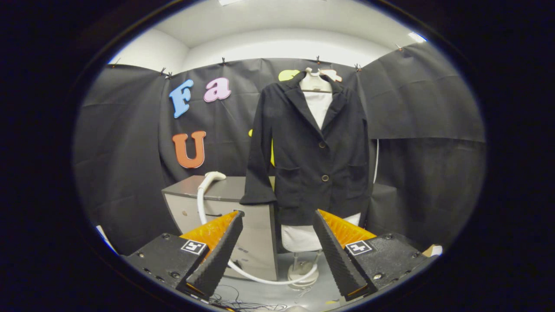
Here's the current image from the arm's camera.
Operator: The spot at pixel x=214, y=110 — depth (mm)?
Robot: Maybe 517 millimeters.
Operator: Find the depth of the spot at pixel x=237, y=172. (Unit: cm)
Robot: About 54.6 centimeters.
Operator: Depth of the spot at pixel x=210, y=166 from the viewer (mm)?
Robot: Looks like 532 millimeters.
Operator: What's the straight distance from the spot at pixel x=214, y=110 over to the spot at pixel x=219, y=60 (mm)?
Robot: Looks like 343 millimeters.
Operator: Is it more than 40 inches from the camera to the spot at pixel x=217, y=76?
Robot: no
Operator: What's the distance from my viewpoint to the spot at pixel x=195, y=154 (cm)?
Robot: It's about 52.9 centimeters away.
